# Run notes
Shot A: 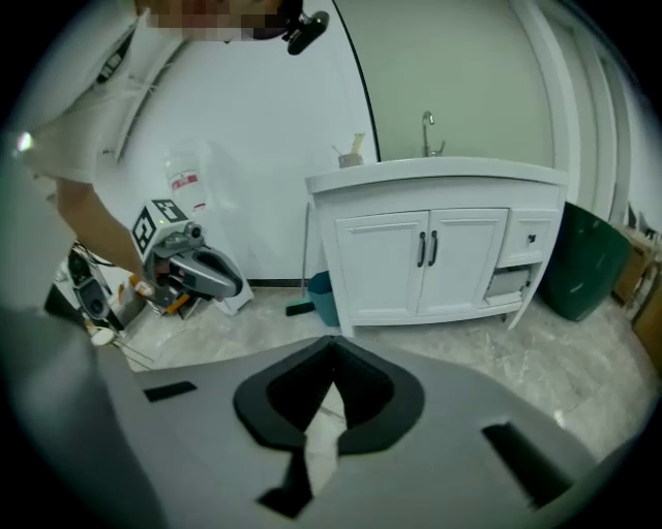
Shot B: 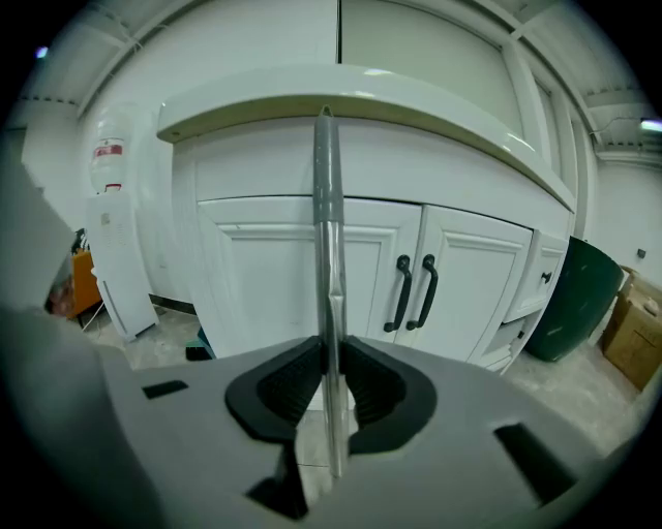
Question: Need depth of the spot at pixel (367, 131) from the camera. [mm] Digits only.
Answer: 145

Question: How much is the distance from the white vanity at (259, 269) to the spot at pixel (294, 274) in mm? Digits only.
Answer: 48

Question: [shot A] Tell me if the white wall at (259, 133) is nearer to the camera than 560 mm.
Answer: No

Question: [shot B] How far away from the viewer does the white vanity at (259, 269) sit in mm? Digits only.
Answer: 195

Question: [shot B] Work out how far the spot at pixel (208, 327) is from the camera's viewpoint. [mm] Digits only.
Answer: 219

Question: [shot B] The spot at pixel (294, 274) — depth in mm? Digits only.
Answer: 200

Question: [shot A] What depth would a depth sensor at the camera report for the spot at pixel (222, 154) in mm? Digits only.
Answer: 881

